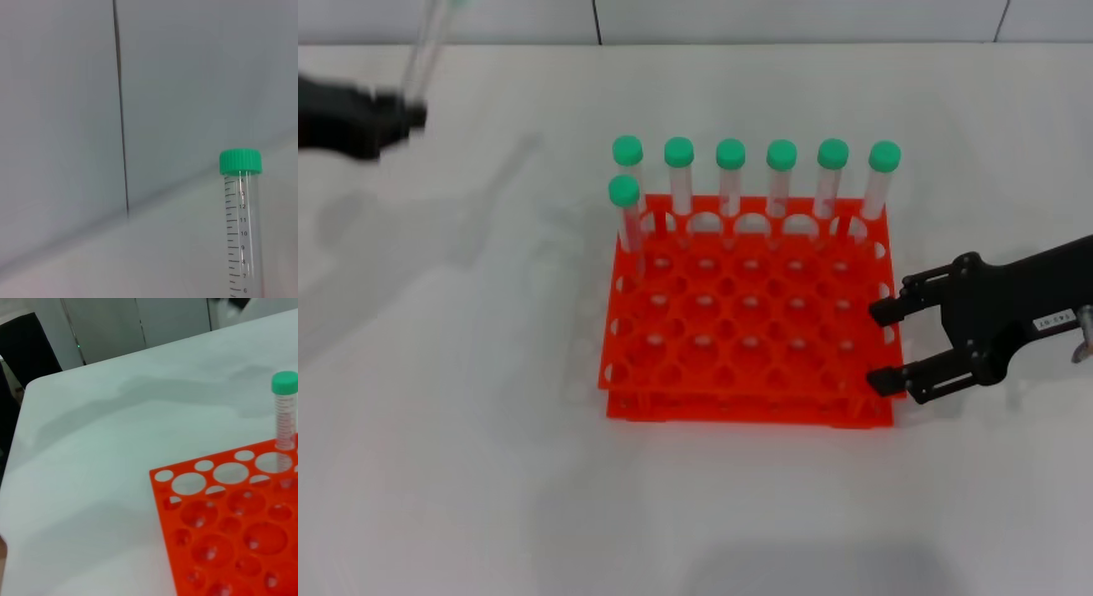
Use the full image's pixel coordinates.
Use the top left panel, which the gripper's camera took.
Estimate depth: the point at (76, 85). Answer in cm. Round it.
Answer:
35 centimeters
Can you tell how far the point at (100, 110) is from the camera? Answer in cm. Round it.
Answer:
38 centimeters
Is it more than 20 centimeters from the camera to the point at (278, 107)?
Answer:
yes
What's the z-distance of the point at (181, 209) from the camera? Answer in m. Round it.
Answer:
0.45 meters
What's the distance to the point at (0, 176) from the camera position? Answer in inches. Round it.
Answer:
14 inches
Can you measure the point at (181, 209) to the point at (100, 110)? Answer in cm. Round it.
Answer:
16 centimeters
